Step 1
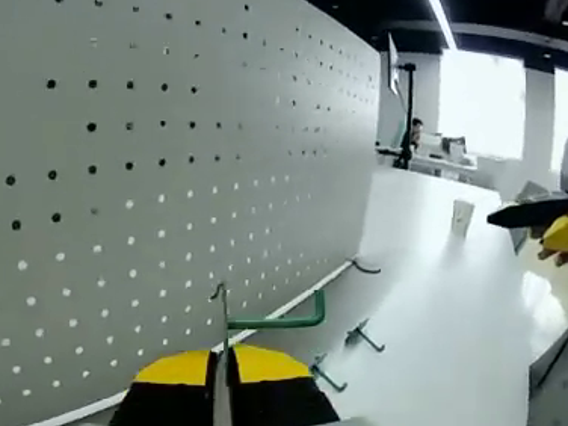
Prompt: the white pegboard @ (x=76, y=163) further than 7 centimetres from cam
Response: yes

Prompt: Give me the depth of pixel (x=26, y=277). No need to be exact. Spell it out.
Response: fourteen centimetres

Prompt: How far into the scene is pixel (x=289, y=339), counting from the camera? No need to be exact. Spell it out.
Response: thirty-six centimetres

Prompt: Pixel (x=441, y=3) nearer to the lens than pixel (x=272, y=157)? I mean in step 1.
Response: no

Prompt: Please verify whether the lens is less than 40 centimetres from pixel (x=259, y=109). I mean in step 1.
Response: yes

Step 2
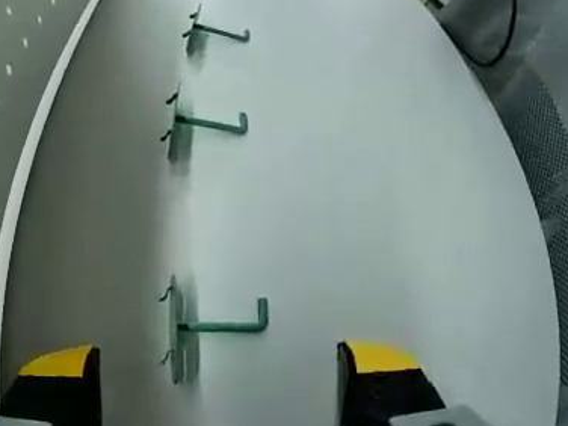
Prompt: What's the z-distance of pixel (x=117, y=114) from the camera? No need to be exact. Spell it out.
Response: sixteen centimetres

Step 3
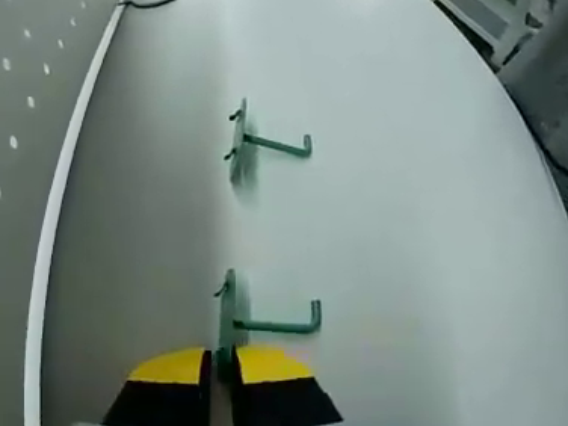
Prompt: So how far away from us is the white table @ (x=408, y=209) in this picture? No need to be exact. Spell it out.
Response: sixteen centimetres

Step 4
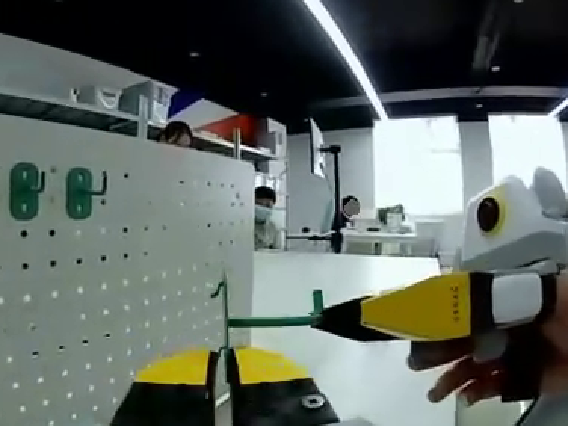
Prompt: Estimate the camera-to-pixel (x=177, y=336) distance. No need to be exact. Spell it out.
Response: thirty-four centimetres

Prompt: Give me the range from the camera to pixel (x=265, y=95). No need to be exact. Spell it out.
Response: four hundred forty-three centimetres

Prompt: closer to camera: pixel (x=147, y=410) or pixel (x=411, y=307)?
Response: pixel (x=147, y=410)

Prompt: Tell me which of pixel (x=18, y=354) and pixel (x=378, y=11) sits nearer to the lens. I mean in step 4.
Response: pixel (x=18, y=354)

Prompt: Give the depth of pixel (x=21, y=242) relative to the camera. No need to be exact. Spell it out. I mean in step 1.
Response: thirteen centimetres

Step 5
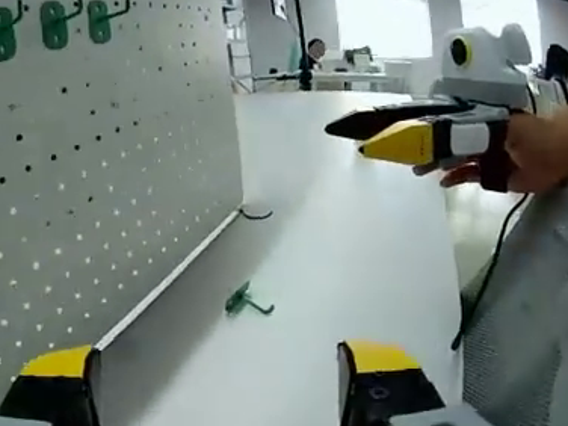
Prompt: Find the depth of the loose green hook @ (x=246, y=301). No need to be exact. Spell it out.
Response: thirty-five centimetres

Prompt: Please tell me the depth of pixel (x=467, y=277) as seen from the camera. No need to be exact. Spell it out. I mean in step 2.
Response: sixteen centimetres

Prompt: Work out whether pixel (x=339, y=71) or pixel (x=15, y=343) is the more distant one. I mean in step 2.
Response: pixel (x=339, y=71)

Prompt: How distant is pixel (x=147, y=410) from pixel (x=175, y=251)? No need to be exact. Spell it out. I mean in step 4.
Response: twenty-nine centimetres

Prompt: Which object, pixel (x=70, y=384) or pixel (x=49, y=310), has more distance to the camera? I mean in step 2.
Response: pixel (x=49, y=310)

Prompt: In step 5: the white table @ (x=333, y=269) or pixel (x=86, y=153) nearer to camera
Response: pixel (x=86, y=153)

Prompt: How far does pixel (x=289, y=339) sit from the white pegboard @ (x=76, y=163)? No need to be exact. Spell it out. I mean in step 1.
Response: thirty centimetres

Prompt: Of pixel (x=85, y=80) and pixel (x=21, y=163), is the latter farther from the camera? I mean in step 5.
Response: no

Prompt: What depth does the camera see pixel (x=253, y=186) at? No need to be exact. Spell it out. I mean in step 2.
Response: sixteen centimetres

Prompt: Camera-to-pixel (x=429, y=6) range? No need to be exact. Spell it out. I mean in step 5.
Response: four hundred thirty-three centimetres

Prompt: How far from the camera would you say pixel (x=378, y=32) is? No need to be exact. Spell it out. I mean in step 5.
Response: four hundred seventy-one centimetres

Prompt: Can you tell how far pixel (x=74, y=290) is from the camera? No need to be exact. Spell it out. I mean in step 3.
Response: twelve centimetres

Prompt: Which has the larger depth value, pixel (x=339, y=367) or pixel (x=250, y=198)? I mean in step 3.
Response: pixel (x=250, y=198)

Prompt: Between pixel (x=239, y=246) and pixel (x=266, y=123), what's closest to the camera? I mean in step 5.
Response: pixel (x=239, y=246)

